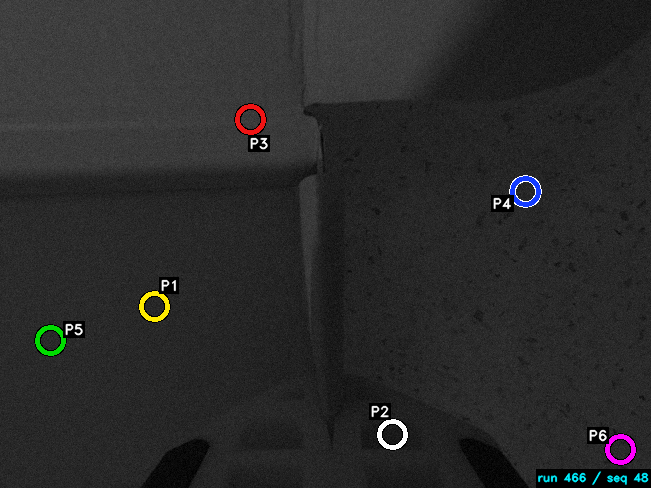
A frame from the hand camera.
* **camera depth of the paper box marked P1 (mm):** 116
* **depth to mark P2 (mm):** 73
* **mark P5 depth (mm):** 119
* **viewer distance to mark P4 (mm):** 134
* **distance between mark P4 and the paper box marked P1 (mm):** 124
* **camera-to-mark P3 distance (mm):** 133
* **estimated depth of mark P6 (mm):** 130
